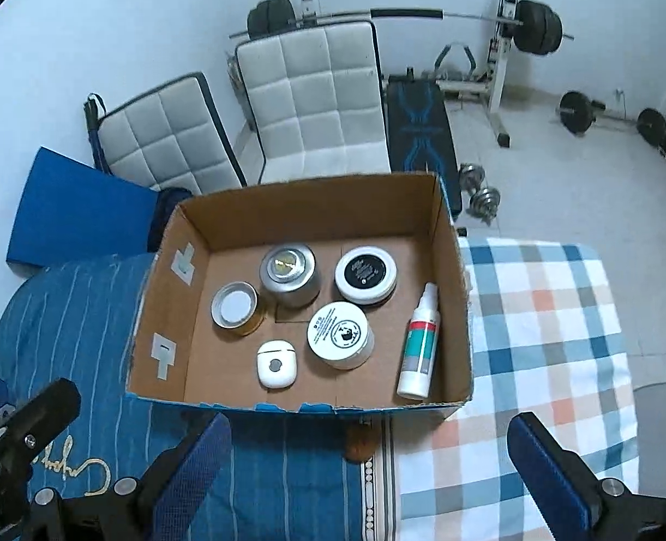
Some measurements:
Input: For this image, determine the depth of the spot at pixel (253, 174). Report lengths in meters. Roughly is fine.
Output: 1.0 m
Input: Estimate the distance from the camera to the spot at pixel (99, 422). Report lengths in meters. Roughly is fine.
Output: 0.4 m
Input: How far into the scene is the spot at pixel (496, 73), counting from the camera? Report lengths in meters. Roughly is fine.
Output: 1.4 m
